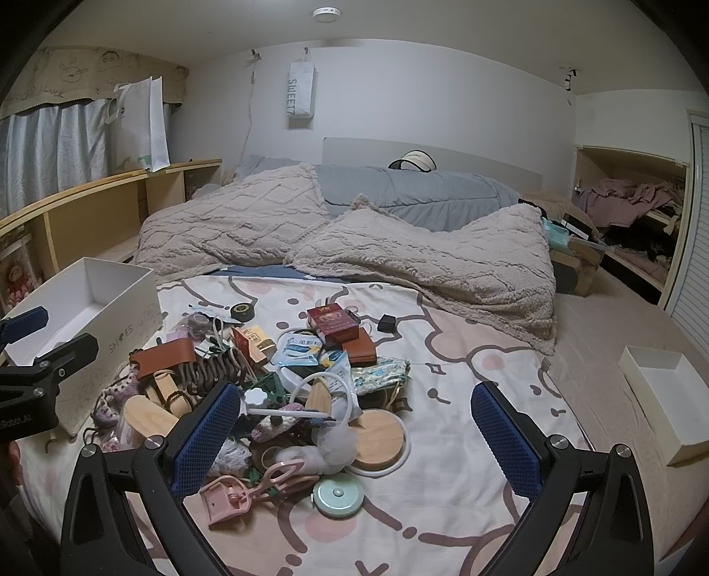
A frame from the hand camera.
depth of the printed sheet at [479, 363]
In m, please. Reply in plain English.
Looks like 0.403 meters.
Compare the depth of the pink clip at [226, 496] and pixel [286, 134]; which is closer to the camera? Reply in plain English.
I'd say the pink clip at [226, 496].
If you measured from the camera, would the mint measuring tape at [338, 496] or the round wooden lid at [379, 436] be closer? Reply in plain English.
The mint measuring tape.
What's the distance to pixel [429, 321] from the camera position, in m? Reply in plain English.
That's 0.504 meters.
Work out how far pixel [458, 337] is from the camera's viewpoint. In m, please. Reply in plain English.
Somewhere near 0.464 meters.
